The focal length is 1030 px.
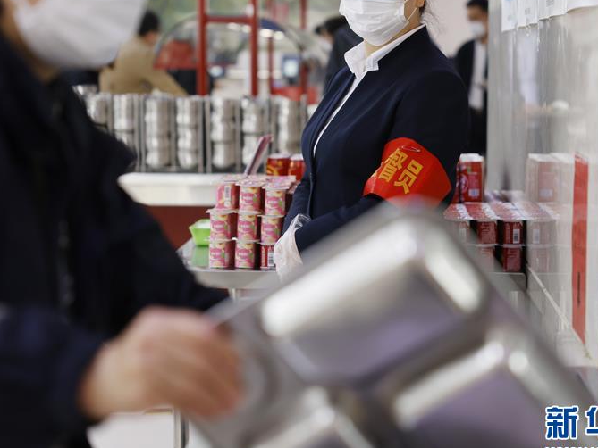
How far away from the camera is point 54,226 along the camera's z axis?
1085 mm

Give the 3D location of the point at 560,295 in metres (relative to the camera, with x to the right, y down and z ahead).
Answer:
(0.70, 0.19, 2.77)

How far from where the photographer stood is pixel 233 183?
3182 millimetres

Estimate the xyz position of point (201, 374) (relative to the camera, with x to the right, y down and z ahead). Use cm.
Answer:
(-8, 12, 82)

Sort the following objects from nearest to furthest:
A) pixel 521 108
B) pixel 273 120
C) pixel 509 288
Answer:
pixel 509 288, pixel 521 108, pixel 273 120

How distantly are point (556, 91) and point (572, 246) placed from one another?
50cm

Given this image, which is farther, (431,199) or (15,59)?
(431,199)

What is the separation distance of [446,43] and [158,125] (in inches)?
428

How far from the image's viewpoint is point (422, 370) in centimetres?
87

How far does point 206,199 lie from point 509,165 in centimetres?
134

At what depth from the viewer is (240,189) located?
3151 mm

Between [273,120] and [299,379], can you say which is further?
[273,120]

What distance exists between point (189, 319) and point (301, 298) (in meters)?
0.09

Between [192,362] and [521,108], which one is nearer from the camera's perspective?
[192,362]

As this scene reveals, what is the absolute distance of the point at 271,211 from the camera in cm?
308

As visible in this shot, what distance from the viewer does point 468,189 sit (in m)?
3.47

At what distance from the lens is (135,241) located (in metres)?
1.25

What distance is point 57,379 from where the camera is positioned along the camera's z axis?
836 millimetres

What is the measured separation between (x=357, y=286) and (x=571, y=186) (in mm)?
1903

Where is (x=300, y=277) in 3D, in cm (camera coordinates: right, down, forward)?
(0, 5, 86)

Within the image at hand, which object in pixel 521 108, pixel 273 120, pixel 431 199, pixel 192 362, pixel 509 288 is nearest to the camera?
pixel 192 362

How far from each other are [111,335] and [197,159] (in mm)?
3589

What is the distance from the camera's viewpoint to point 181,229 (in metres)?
5.11
